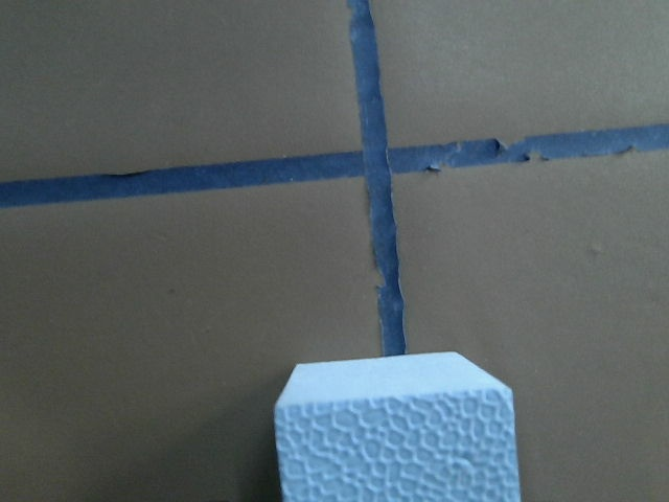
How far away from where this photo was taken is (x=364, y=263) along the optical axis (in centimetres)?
18.2

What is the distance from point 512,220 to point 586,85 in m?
0.061

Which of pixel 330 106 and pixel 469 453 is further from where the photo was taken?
pixel 330 106

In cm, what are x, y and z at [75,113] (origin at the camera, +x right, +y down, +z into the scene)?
(-9.9, -5.2, 18.4)

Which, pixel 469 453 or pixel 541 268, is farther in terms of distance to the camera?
pixel 541 268

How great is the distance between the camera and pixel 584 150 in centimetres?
18.5

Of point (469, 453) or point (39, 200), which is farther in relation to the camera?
point (39, 200)

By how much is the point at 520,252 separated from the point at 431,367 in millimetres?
61

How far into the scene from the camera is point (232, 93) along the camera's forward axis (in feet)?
0.608

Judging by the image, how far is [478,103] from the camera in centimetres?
18.6

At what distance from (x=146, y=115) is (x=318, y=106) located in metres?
0.066

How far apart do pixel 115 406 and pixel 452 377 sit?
12.3 cm

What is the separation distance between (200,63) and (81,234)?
0.260 feet

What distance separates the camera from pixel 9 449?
0.176 m

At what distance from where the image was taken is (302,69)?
0.186 metres

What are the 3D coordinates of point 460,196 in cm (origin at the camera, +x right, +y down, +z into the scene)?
(4.7, -2.0, 18.4)

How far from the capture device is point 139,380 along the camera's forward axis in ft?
0.585

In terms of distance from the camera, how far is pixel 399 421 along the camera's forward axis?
11.9cm

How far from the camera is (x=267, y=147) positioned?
18.4 cm

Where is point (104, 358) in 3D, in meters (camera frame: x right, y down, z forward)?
(-0.086, 0.040, 0.179)

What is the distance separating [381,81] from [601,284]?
0.374ft
